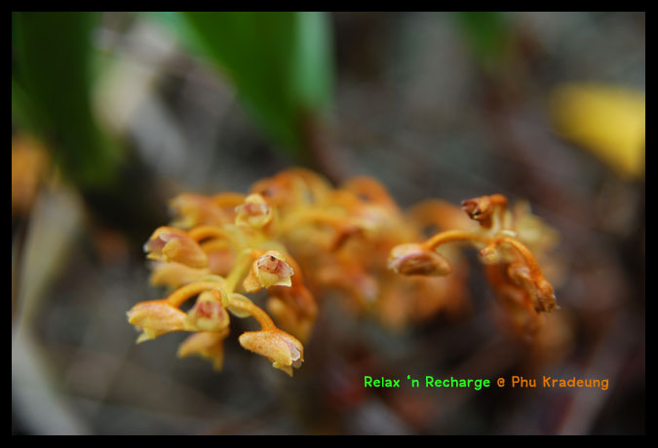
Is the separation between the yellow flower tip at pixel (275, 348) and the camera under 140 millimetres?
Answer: Yes.
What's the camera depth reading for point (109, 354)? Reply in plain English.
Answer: Point (109, 354) has a depth from the camera of 178 millimetres.
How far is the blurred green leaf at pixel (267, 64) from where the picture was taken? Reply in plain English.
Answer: From the lens, the blurred green leaf at pixel (267, 64) is about 127 millimetres away.
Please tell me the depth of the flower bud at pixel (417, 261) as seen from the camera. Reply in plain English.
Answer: Measured from the camera, the flower bud at pixel (417, 261) is 92 millimetres away.
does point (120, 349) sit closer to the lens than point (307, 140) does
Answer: No.
